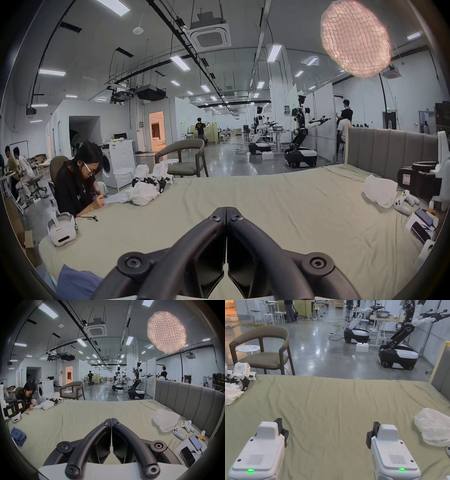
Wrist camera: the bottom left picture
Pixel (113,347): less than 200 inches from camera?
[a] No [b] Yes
a
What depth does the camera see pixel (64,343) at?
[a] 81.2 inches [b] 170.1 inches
b
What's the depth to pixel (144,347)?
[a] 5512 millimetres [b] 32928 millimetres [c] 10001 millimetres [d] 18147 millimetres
a
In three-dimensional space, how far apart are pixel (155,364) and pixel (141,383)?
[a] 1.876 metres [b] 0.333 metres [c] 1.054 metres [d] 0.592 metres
a
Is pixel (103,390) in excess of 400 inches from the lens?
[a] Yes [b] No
b
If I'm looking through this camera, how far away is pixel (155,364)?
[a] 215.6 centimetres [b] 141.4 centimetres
a
